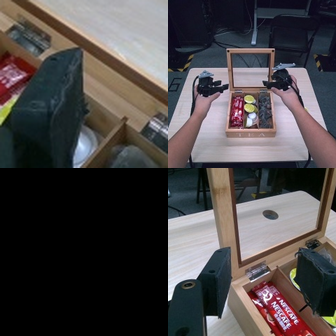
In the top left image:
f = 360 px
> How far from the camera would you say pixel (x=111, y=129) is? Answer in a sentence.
That's 26.1 cm.
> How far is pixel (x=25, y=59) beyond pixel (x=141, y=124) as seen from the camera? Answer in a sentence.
Depth difference is 6.6 cm.
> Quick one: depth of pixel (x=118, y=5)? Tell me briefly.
About 22.6 cm from the camera.
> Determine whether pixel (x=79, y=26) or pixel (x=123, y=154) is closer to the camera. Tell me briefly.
Closer: pixel (x=123, y=154)
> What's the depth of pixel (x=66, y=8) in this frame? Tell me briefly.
About 25.7 cm.
